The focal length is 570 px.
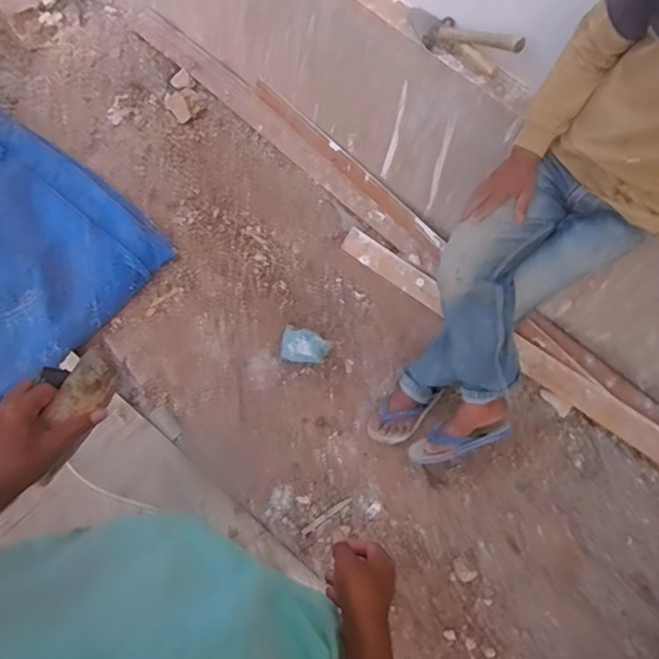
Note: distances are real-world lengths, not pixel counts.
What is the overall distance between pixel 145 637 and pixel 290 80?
211.3 centimetres

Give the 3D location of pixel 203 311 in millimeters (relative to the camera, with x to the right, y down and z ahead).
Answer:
(-401, -58, 1809)

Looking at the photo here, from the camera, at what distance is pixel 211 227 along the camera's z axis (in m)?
2.012

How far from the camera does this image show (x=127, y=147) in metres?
2.264

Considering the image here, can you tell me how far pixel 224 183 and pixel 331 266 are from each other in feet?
1.943

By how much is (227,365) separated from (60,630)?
1.442m

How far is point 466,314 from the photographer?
4.114 feet

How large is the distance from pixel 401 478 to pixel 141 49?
2.221 m

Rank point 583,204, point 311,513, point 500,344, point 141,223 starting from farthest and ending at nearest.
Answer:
1. point 141,223
2. point 311,513
3. point 500,344
4. point 583,204

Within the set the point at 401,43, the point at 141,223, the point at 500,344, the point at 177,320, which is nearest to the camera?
the point at 500,344

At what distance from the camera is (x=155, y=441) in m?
1.616

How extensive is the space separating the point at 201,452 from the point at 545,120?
47.48 inches

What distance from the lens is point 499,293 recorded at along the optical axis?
122.0cm

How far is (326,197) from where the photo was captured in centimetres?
208.7

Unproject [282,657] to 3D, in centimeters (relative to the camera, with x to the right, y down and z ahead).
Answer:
(-3.2, 22.5, 39.0)

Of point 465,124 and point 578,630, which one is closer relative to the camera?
point 578,630

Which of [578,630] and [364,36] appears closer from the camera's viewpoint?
[578,630]

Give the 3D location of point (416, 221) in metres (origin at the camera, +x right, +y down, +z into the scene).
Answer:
(0.297, -0.369, 1.938)

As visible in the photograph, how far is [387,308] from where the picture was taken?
1826 millimetres

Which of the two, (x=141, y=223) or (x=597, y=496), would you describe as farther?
(x=141, y=223)

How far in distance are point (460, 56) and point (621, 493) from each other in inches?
48.14

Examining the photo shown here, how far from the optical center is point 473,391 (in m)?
1.363

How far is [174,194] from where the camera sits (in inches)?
83.07
